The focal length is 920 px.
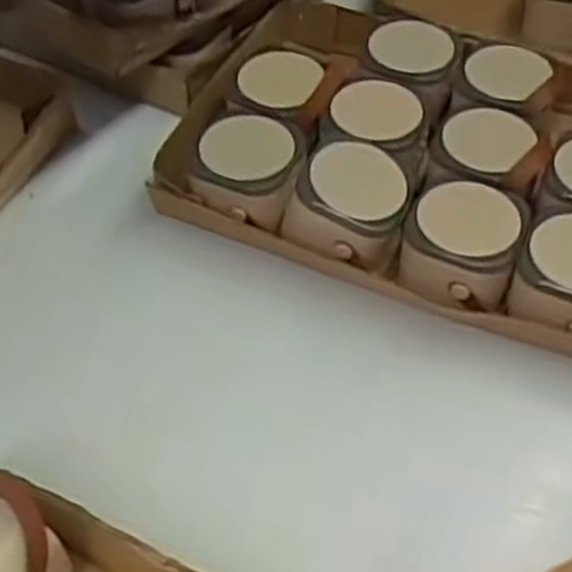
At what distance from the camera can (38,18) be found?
0.818m

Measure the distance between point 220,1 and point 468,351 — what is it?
0.402m

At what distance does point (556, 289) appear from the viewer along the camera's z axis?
677 mm

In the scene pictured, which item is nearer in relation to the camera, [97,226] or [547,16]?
[97,226]

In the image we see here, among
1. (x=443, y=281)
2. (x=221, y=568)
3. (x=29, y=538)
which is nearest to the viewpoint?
(x=29, y=538)

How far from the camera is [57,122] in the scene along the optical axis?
2.548ft

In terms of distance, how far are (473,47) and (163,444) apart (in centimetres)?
46.2

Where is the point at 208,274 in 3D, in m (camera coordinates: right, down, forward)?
(-0.059, -0.009, 0.697)

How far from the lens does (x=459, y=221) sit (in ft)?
2.280

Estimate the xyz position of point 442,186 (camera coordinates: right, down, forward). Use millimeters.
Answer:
(123, -79, 721)

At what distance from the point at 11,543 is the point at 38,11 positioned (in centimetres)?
48.8

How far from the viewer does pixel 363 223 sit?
697 millimetres

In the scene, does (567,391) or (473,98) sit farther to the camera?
(473,98)

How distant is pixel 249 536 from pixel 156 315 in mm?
167

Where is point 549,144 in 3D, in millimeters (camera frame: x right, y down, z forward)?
(209, -113, 725)

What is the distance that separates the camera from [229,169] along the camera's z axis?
0.730 meters

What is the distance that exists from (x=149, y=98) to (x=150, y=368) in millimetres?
312

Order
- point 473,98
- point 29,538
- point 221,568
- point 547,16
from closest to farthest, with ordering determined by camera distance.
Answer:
point 29,538
point 221,568
point 473,98
point 547,16

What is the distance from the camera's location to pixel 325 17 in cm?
89.4

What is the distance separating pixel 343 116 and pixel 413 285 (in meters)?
0.165

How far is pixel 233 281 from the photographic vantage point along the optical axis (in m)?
0.697

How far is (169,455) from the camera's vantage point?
0.649 m
